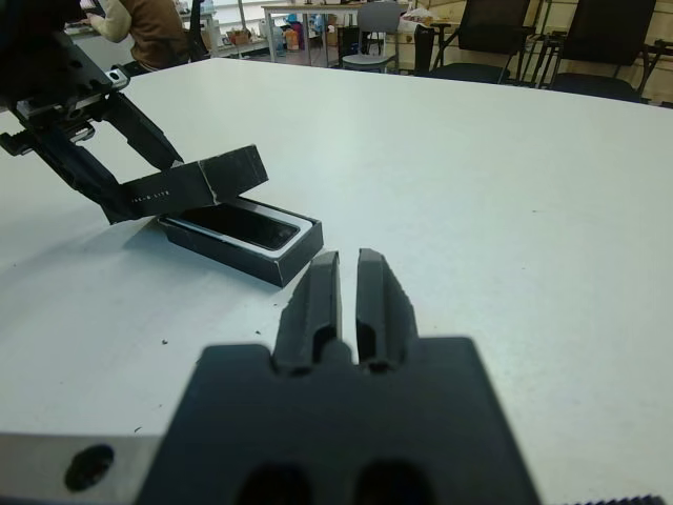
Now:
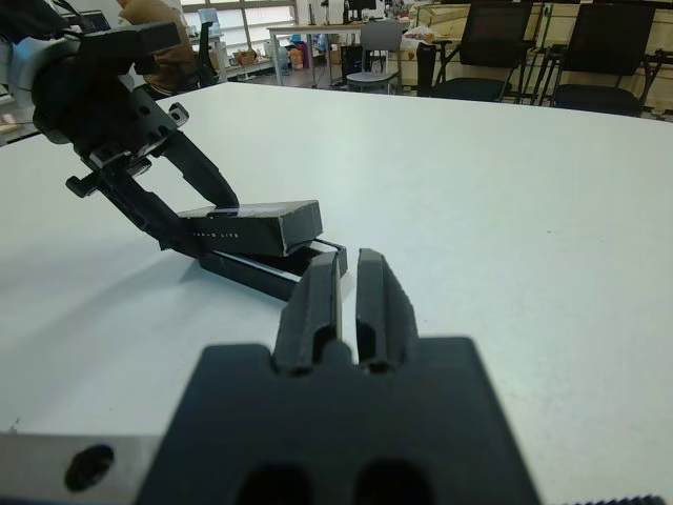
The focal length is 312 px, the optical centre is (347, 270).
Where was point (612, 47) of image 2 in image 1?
[612, 36]
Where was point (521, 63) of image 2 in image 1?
[519, 50]
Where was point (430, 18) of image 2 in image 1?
[429, 0]
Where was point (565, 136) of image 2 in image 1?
[563, 118]
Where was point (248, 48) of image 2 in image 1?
[242, 28]
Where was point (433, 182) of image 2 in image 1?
[426, 161]
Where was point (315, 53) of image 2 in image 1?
[312, 34]
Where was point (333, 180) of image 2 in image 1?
[321, 157]
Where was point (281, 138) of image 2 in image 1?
[269, 114]
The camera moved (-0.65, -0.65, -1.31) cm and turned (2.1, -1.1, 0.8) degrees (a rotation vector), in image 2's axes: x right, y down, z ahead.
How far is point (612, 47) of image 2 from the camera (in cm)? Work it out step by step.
Same point in image 1: (612, 36)
Lens distortion: too large to triangulate
Depth by eye ≈ 154.0 cm
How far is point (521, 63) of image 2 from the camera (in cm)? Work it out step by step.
Same point in image 1: (519, 50)
Lens distortion: small
Without the rotation = (519, 50) rotated by (-2.1, 1.1, -0.8) degrees = (520, 62)
Disparity in x = 520 − 521 = -1 px, too small to triangulate
Depth by eye ≈ 179.7 cm
